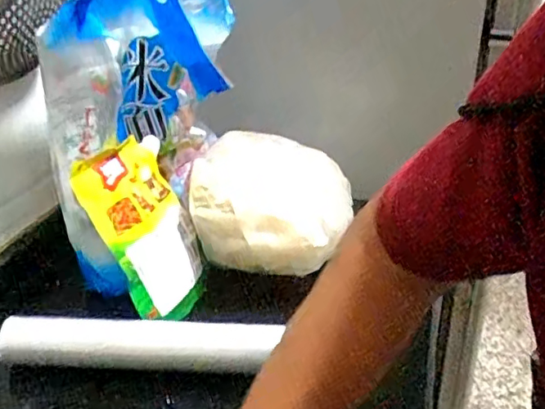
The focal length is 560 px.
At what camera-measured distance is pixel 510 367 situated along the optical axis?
5.108 feet

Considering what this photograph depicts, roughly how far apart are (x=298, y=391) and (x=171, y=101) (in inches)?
16.84

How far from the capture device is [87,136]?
557 mm

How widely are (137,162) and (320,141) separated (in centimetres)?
49.6

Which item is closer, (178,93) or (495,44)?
(178,93)

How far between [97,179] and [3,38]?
15.6 centimetres

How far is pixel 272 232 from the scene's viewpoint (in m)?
0.599

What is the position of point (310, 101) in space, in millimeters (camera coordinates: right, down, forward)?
(66, -178, 957)

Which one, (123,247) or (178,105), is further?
(178,105)

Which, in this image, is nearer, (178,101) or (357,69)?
(178,101)

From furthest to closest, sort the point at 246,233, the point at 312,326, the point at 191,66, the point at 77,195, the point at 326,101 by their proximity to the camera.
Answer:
1. the point at 326,101
2. the point at 191,66
3. the point at 246,233
4. the point at 77,195
5. the point at 312,326

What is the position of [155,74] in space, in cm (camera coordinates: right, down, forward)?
(-14.1, -15.6, 66.7)

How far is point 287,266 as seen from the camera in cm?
61.4

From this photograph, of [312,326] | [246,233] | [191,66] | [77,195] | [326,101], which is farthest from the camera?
[326,101]

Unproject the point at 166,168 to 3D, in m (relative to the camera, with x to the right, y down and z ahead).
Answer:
(-0.142, -0.048, 0.746)

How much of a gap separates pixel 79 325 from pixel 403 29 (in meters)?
0.777

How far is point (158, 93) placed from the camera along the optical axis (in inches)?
26.86

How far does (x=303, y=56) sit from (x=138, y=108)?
0.322m

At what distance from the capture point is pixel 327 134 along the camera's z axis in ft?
3.390

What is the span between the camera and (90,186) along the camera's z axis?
21.37 inches

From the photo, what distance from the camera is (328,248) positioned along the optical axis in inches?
23.89

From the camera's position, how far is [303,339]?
1.219 feet

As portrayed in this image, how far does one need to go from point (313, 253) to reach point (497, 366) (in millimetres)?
1201
